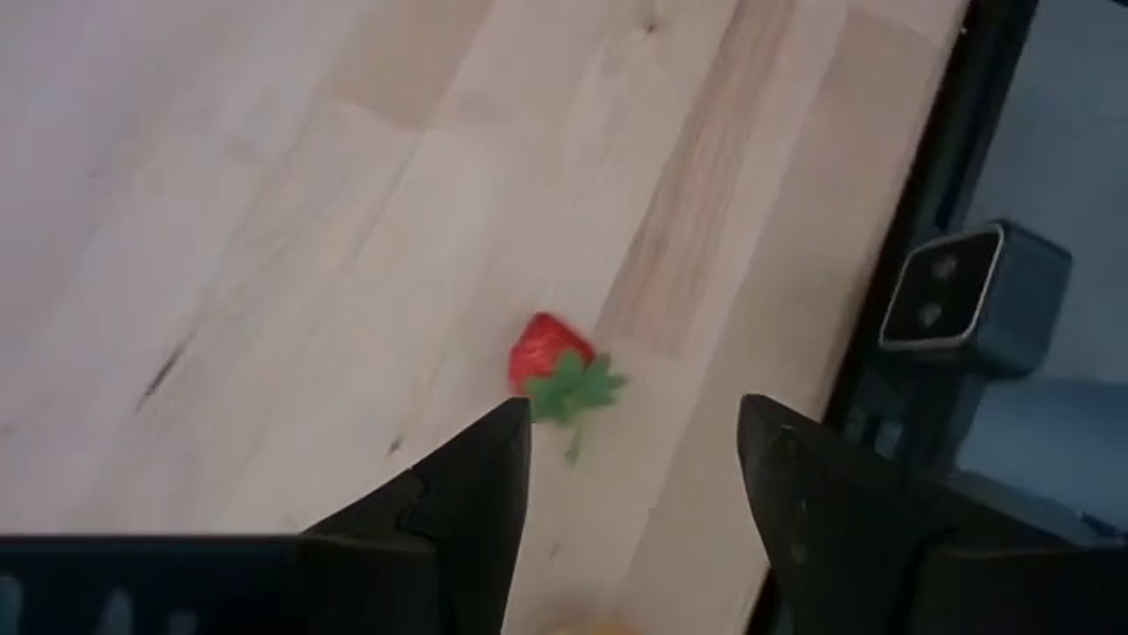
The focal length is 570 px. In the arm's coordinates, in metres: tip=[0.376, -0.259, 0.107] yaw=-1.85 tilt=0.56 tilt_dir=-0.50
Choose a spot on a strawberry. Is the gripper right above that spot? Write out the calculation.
Strawberry: pixel (549, 358)
Where the gripper would land: (565, 431)
Error right in the picture ≈ -0.008 m
Error up in the picture ≈ 0.022 m
Picture right, in the arm's axes = (cos(yaw), sin(yaw)) = (cos(-1.85), sin(-1.85)) = (-0.276, -0.961)
Picture up, in the arm's axes = (-sin(yaw), cos(yaw)) = (0.961, -0.276)
Move = error right · picture right + error up · picture up = -0.008 · (-0.276, -0.961) + 0.022 · (0.961, -0.276) = (0.023, 0.002) m
New position = tip + move = (0.376, -0.259) + (0.023, 0.002) = (0.399, -0.257) m
Distance to move = √(0.023² + 0.002²) = 0.023 m
Lined up (within 0.02 m)? 0.023 ≥ 0.02, so no
